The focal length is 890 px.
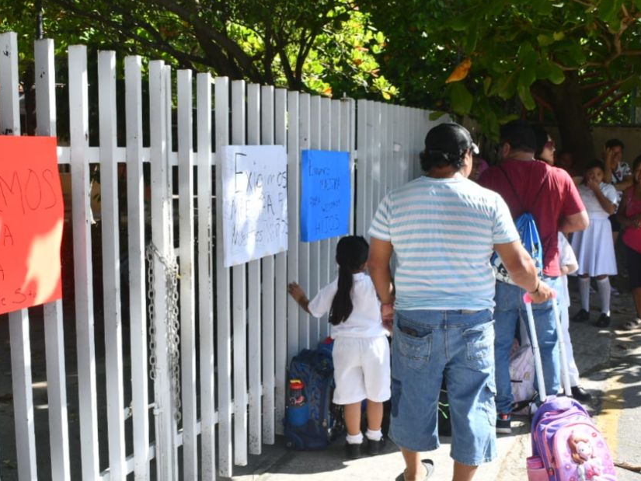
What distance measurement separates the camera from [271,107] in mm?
5270

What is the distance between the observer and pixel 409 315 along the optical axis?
441 centimetres

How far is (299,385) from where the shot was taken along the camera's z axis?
5.47 metres

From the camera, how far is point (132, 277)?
13.8 ft

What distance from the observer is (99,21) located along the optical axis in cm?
1056

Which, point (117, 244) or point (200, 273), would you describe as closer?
point (117, 244)

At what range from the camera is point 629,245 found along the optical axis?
8934 mm

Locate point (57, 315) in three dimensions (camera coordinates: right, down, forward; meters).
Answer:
(-1.08, 0.31, 3.66)

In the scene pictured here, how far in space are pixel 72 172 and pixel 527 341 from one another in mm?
3608

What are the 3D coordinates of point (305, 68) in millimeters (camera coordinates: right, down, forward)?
(-216, -2494, 13036)

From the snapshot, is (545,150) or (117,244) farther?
(545,150)

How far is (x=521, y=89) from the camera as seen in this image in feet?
25.7

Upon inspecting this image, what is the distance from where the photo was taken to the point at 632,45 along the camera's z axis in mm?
8741

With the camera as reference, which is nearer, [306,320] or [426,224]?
[426,224]

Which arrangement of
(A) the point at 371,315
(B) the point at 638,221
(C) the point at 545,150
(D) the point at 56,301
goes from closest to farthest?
(D) the point at 56,301
(A) the point at 371,315
(C) the point at 545,150
(B) the point at 638,221

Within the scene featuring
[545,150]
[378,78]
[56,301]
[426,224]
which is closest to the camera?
[56,301]

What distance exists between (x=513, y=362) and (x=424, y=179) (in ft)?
7.65

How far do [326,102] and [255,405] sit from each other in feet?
6.74

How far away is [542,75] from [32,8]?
6527mm

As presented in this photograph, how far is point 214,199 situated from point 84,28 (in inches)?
301

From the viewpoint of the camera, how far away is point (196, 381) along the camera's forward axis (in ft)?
17.1

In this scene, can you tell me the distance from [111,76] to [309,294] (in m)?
2.49

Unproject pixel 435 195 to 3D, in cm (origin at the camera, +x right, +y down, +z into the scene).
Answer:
(56, -22, 431)
